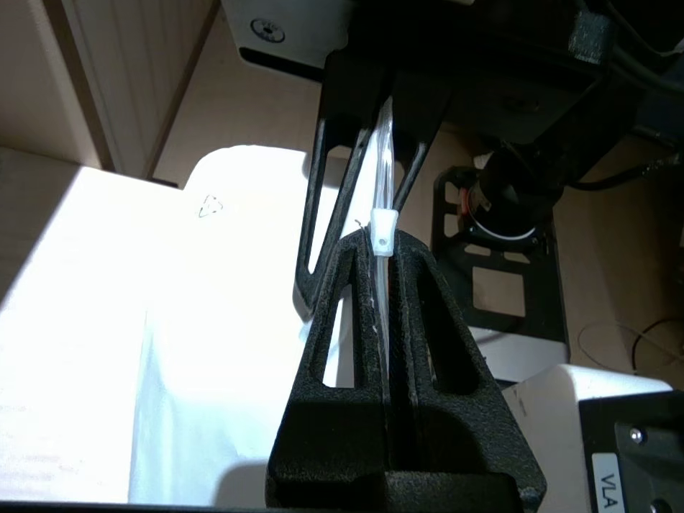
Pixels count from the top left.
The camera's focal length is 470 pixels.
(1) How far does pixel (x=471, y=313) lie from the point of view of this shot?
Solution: 48.9 cm or so.
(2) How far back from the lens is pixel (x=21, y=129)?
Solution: I'd estimate 34.7 cm.
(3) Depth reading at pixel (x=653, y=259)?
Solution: 144.4 cm, roughly.
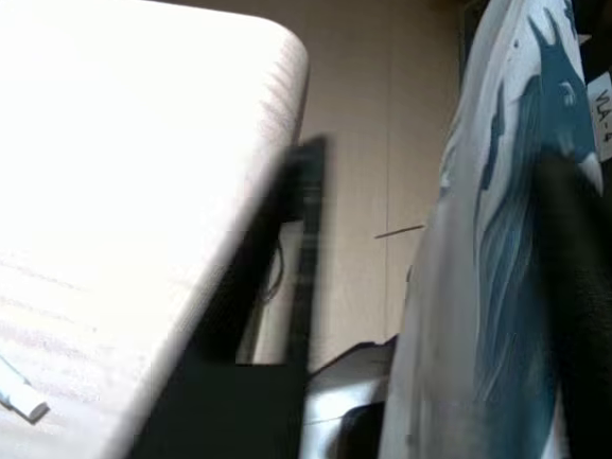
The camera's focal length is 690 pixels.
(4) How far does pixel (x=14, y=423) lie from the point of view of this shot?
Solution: 32.0 cm or so.
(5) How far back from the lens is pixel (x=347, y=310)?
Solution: I'd estimate 114.8 cm.
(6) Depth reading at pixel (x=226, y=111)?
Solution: 42.1 cm, roughly.
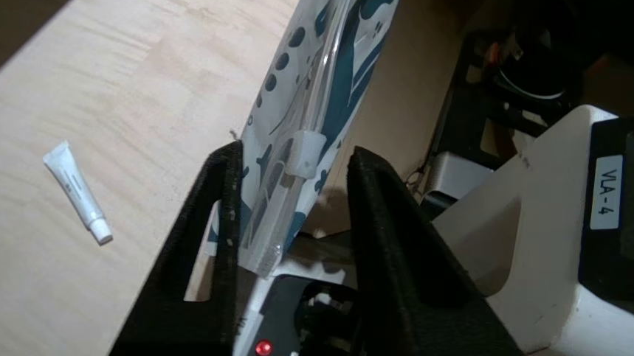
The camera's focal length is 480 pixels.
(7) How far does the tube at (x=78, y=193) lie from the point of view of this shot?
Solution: 28.5 cm or so.
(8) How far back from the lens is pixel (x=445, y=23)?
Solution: I'd estimate 154.9 cm.
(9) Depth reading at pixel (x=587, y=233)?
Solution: 21.9 cm, roughly.
